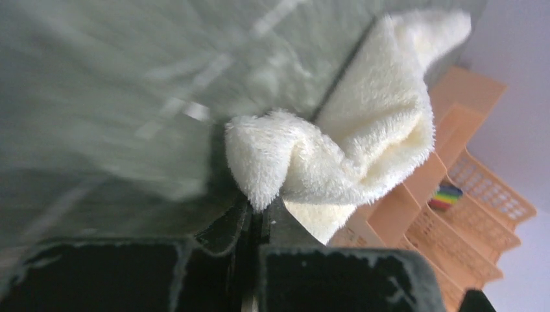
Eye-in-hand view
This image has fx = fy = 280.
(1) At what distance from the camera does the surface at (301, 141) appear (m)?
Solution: 0.127 meters
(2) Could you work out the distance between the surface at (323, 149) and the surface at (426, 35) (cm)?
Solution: 11.9 centimeters
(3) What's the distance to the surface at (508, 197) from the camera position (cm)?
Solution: 58.5 centimeters
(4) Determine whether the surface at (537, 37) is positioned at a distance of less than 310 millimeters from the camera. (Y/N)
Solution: N
